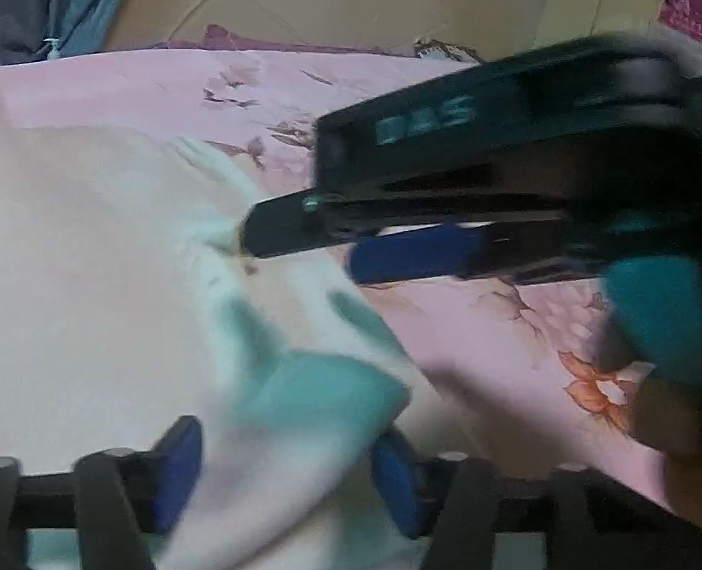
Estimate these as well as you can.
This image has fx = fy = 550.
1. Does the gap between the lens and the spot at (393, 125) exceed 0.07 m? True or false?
True.
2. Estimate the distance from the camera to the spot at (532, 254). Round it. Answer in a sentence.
The depth of the spot at (532, 254) is 0.17 m.
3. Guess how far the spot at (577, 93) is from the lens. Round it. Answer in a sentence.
From where the picture was taken, the spot at (577, 93) is about 0.09 m away.
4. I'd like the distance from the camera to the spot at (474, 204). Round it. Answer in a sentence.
The range from the camera to the spot at (474, 204) is 0.12 m.
